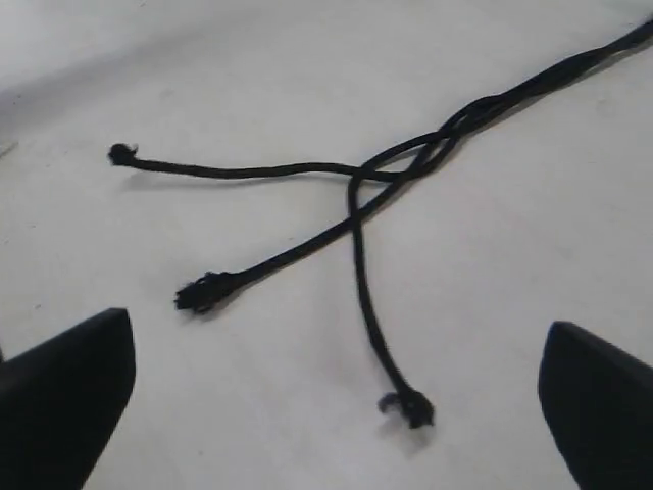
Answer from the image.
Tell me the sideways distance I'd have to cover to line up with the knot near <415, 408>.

4.1 centimeters to the right.

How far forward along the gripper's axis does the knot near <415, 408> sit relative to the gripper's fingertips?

Around 9.0 centimeters.

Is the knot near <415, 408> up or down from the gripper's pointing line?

Down.

